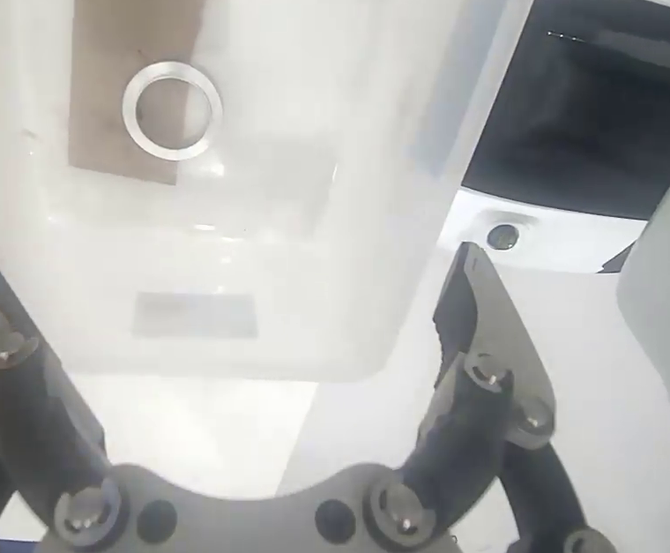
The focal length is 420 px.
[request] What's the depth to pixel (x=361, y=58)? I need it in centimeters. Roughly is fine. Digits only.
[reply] 21
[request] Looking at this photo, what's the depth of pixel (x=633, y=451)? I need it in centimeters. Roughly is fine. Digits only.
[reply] 171
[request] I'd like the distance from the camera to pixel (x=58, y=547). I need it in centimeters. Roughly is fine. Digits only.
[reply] 5
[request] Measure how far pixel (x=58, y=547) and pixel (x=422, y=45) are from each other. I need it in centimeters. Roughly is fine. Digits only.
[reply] 23
